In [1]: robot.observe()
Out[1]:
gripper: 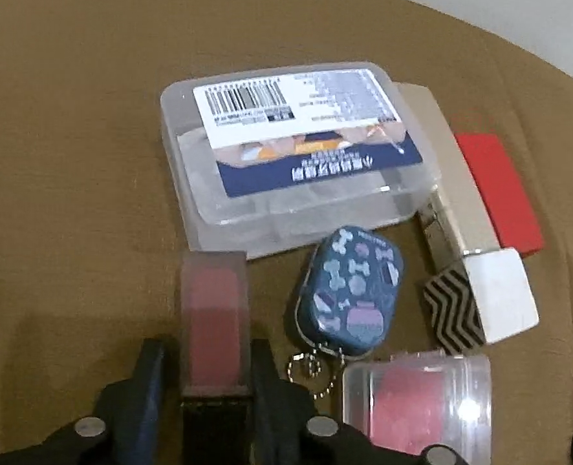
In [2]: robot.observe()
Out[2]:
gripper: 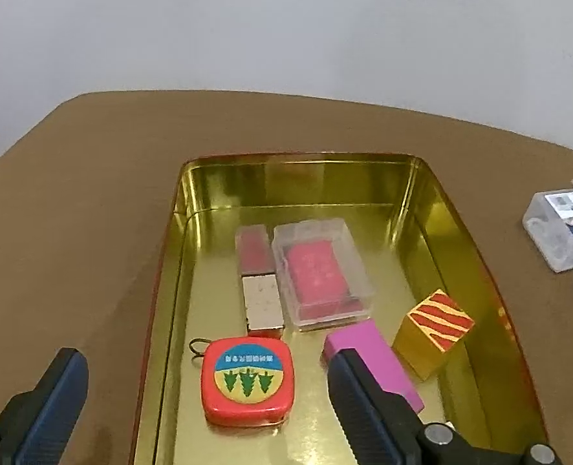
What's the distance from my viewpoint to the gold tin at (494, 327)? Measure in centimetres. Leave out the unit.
19.2

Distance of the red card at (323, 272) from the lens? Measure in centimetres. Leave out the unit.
24.0

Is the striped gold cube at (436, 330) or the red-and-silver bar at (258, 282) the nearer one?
striped gold cube

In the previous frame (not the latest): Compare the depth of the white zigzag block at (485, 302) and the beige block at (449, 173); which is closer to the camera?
white zigzag block

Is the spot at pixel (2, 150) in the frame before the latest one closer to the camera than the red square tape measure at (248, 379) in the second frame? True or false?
True

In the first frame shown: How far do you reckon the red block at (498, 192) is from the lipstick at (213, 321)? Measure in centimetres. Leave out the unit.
13.1

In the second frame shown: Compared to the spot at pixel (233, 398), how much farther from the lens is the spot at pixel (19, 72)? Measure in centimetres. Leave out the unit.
31.0

